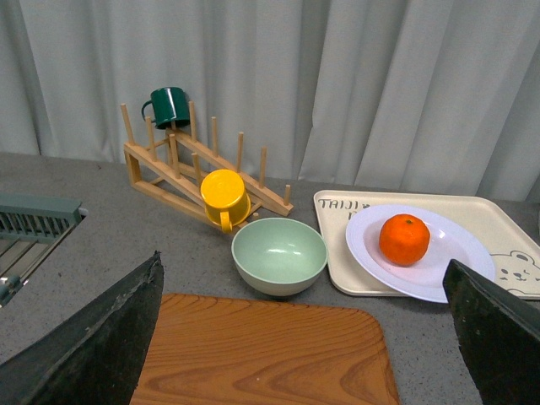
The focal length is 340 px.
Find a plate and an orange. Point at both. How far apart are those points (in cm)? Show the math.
Plate: pixel (418, 280), depth ~ 51.2 cm
Orange: pixel (403, 236), depth ~ 49.2 cm
Offset across the image ~ 7.6 cm
Depth offset = 51.2 - 49.2 = 2.0 cm
Total distance = sqrt(offset across the image**2 + depth offset**2) = sqrt(7.6**2 + 2.0**2) = 7.9 cm
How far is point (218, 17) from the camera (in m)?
0.60
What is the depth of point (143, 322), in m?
0.09
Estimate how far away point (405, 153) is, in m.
0.70
